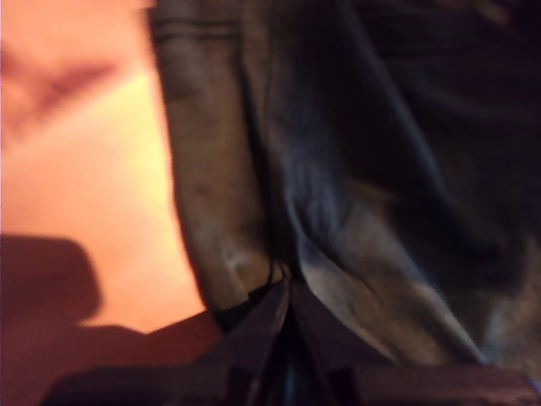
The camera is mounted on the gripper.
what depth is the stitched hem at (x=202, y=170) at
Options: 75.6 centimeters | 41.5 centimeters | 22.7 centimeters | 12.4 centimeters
12.4 centimeters
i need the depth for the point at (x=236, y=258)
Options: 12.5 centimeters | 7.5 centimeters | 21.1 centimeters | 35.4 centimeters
12.5 centimeters
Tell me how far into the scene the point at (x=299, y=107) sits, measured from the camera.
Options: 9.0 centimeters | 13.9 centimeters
13.9 centimeters
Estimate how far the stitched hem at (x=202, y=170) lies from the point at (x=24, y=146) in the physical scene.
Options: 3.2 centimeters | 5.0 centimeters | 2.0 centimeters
5.0 centimeters
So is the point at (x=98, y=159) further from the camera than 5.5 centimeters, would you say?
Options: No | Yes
Yes
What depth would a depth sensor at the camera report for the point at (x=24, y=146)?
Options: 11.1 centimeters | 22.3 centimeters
11.1 centimeters
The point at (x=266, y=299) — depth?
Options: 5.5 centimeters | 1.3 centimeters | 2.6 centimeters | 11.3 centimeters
11.3 centimeters
